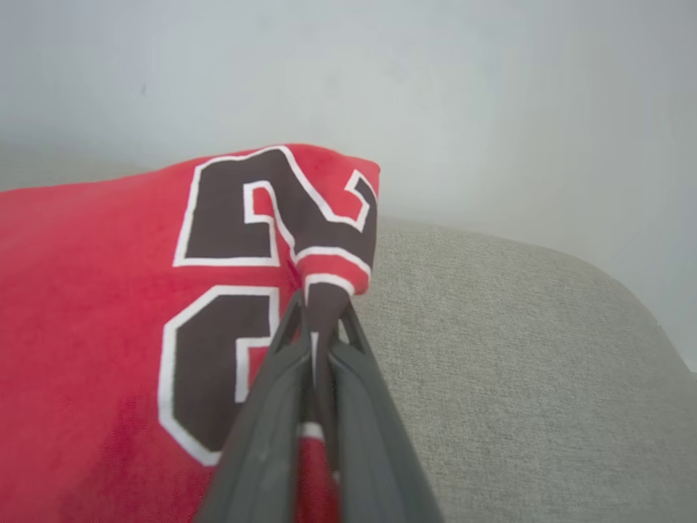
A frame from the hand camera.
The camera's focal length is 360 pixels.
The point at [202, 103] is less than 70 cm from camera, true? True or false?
true

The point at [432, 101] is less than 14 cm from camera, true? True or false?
false

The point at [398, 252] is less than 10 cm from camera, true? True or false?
false

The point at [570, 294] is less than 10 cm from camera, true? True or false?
false

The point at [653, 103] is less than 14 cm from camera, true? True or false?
false

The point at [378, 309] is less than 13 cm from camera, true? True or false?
false

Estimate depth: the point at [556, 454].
15.8 cm

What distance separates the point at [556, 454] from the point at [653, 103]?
34.0 cm

